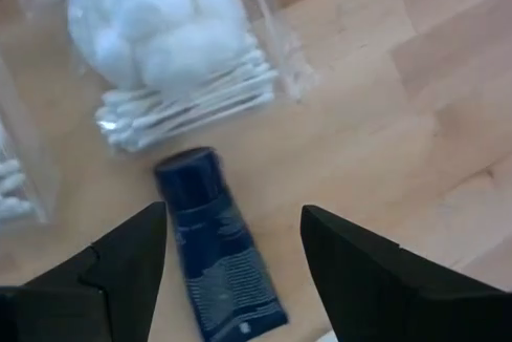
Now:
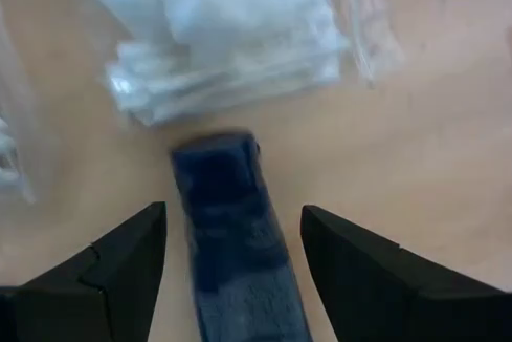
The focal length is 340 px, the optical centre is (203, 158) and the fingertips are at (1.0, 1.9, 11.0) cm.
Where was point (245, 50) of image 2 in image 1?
[202, 88]
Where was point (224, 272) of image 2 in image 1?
[206, 258]
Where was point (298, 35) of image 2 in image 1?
[240, 73]
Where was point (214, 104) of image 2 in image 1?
[182, 129]
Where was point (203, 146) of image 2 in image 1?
[178, 162]
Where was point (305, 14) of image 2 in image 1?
[241, 57]
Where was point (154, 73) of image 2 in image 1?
[133, 112]
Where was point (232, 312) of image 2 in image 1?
[216, 289]
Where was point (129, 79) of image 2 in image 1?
[114, 118]
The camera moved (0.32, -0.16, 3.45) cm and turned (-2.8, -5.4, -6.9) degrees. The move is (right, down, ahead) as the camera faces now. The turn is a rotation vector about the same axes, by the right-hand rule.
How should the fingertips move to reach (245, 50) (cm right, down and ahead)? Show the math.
Same point in image 1: (202, 88)
Lens distortion: small
Corrected for the turn = (202, 88) rotated by (2.8, 5.4, 6.9) degrees = (244, 72)
Shift in y = 72 - 50 = 22 px
Pixels from centre = 72 - 158 = -86 px
Depth = (focal length * move down - pixels from centre * move ahead) / shift = (340 * (-0.16) - (-86) * 3.45) / 22 = (-54.4 - (-296.7)) / 22 = 242.3 / 22 = 11.0 cm
Right of the camera = (x - centre x) * depth / focal length = (245 - 203) * 11.0 / 340 = 1.4 cm
Down from the camera = (y - centre y) * depth / focal length = (50 - 158) * 11.0 / 340 = -3.5 cm
Offset = (right, down, depth) - fingertips = (1.4, -3.5, 11.0) - (1.0, 1.9, 11.0) = (0.4, -5.4, 0.0) cm
If I closed now, would that point be between the fingertips? no
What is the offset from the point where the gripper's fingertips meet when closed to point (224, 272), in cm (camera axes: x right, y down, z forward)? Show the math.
Same point in image 1: (206, 258)
Lens distortion: small
Corrected for the turn = (206, 258) rotated by (2.8, 5.4, 6.9) degrees = (227, 242)
Shift in y = 242 - 272 = -30 px
Pixels from centre = 242 - 158 = 84 px
Depth = (focal length * move down - pixels from centre * move ahead) / shift = (340 * (-0.16) - 84 * 3.45) / (-30) = (-54.4 - 289.8) / (-30) = -344.2 / (-30) = 11.5 cm
Right of the camera = (x - centre x) * depth / focal length = (224 - 203) * 11.5 / 340 = 0.7 cm
Down from the camera = (y - centre y) * depth / focal length = (272 - 158) * 11.5 / 340 = 3.9 cm
Offset = (right, down, depth) - fingertips = (0.7, 3.9, 11.5) - (1.0, 1.9, 11.0) = (-0.3, 2.0, 0.5) cm
If I closed now, would that point be between the fingertips? no
